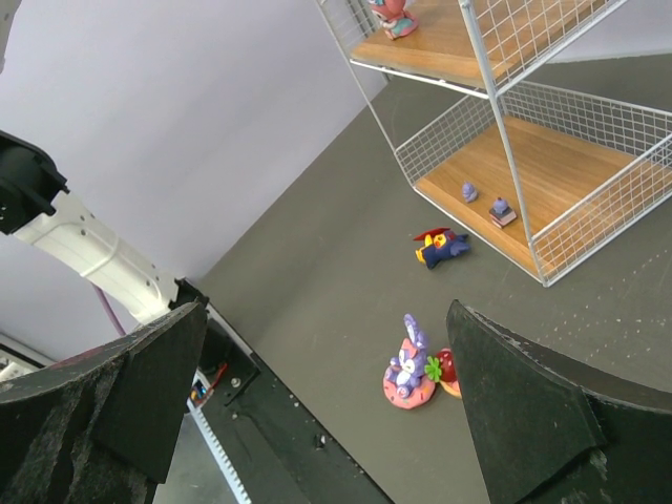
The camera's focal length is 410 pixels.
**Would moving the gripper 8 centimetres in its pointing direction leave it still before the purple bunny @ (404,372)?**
Yes

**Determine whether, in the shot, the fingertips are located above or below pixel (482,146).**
Below

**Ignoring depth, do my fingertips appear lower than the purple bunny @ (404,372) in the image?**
No

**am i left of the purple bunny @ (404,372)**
Yes

